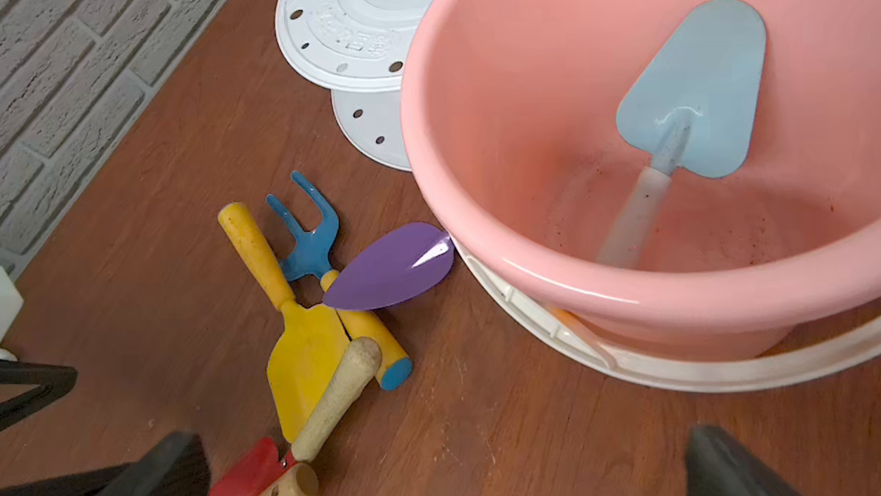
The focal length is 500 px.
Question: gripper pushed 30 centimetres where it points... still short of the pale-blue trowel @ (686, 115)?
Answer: Nope

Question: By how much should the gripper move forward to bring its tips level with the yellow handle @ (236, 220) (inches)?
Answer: ~11.7 inches

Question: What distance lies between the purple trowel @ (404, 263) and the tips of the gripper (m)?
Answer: ~0.293 metres

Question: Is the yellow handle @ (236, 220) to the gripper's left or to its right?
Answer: Left

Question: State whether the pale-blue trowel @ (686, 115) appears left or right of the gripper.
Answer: Right

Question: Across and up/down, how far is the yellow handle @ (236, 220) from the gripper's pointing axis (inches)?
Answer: Left 7.1 inches; down 5.3 inches

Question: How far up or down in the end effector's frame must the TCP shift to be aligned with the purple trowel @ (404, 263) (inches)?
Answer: Down 5.6 inches

